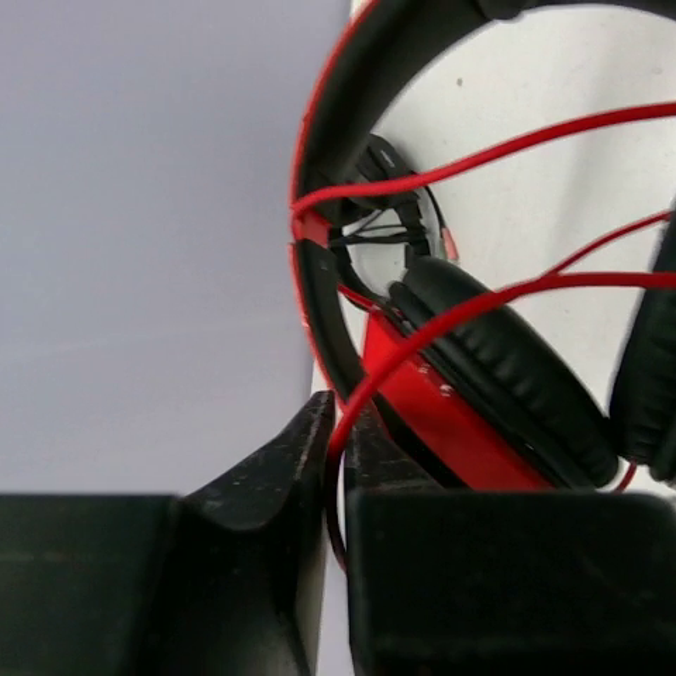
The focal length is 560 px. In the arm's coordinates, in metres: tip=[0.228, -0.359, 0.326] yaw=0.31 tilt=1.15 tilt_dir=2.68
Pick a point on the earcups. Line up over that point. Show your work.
Earcups: at (485, 380)
Spot straight below the gripper: (396, 395)
Error right in the picture ≈ 0.026 m
Error up in the picture ≈ 0.009 m
Picture right, in the arm's axes = (cos(yaw), sin(yaw)) = (cos(0.31), sin(0.31)) = (0.952, 0.305)
Picture up, in the arm's axes = (-sin(yaw), cos(yaw)) = (-0.305, 0.952)
Move = error right * picture right + error up * picture up = 0.026 * (0.952, 0.305) + 0.009 * (-0.305, 0.952) = (0.022, 0.016) m
New position = tip + move = (0.228, -0.359) + (0.022, 0.016) = (0.250, -0.343) m
Length of the move = sqrt(0.022^2 + 0.016^2) = 0.027 m
Lined up before moving (within 0.02 m)? 0.027 >= 0.02, so no
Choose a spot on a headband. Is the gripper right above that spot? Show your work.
Headband: at (328, 178)
Spot straight below the gripper: (396, 395)
Error right in the picture ≈ -0.057 m
Error up in the picture ≈ 0.065 m
Picture right, in the arm's axes = (cos(yaw), sin(yaw)) = (cos(0.31), sin(0.31)) = (0.952, 0.305)
Picture up, in the arm's axes = (-sin(yaw), cos(yaw)) = (-0.305, 0.952)
Move = error right * picture right + error up * picture up = -0.057 * (0.952, 0.305) + 0.065 * (-0.305, 0.952) = (-0.074, 0.044) m
New position = tip + move = (0.228, -0.359) + (-0.074, 0.044) = (0.154, -0.315) m
Length of the move = sqrt((-0.074)^2 + 0.044^2) = 0.086 m
Lined up (within 0.02 m)? 0.086 >= 0.02, so no
